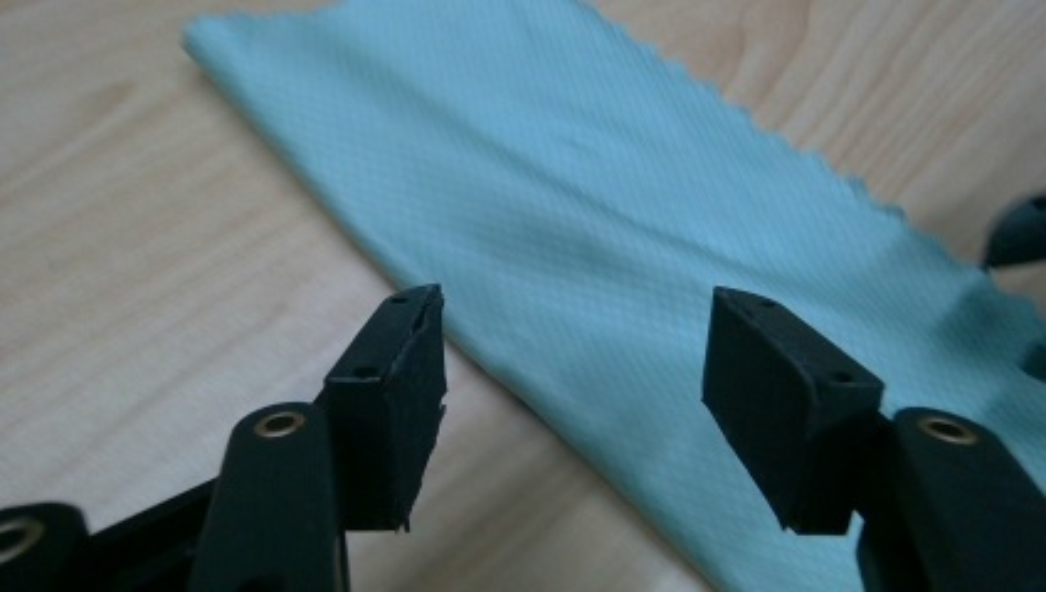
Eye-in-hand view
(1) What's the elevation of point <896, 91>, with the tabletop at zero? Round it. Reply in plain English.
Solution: Its height is 0 cm.
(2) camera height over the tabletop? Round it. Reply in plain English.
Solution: It's 13 cm up.
